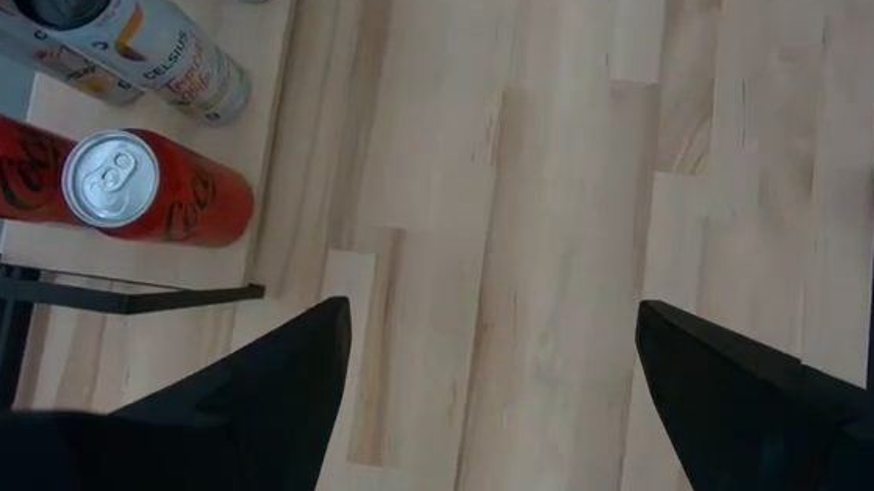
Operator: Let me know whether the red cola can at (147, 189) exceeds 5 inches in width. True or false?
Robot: False.
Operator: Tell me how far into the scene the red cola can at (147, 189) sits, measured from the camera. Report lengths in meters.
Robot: About 0.273 meters.
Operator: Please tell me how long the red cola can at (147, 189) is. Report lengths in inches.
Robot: About 4.8 inches.
